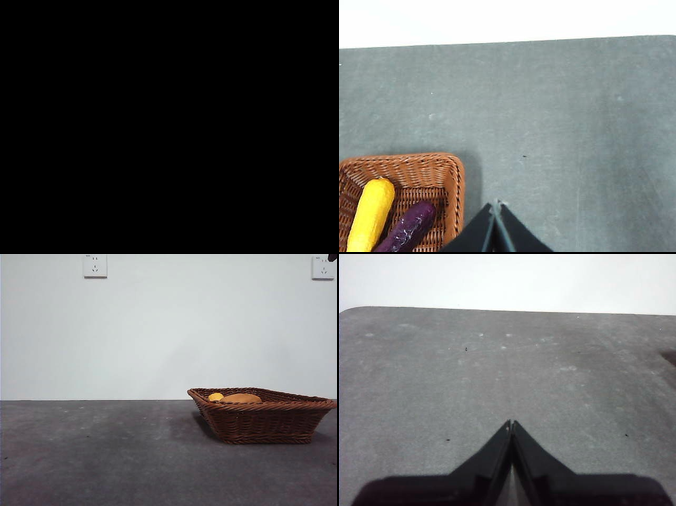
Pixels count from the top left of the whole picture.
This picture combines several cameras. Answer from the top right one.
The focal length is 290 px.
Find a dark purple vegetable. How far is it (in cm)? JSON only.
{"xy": [406, 232], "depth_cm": 38.4}
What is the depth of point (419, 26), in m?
0.578
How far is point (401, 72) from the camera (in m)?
0.594
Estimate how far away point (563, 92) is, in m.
0.562
